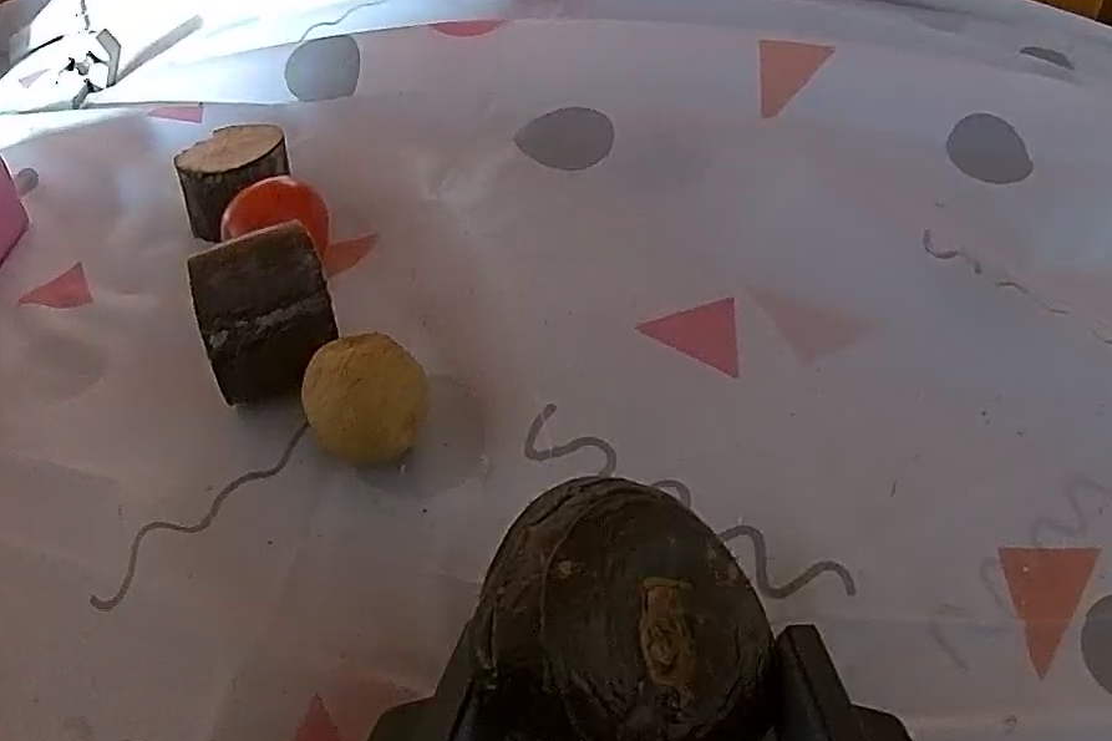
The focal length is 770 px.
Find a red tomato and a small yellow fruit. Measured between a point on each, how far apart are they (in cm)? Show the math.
Red tomato: pixel (272, 202), depth ≈ 17.0 cm
Small yellow fruit: pixel (361, 382), depth ≈ 13.5 cm
Offset across the image ≈ 6.3 cm
Depth offset = 17.0 - 13.5 = 3.5 cm
Total distance = √(offset across the image² + depth offset²) = √(6.3² + 3.5²) = 7.2 cm
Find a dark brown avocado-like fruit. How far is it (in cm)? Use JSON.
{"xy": [625, 640], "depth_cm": 10.1}
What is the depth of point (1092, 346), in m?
0.18
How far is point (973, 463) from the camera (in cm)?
15.4
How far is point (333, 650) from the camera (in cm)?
11.9
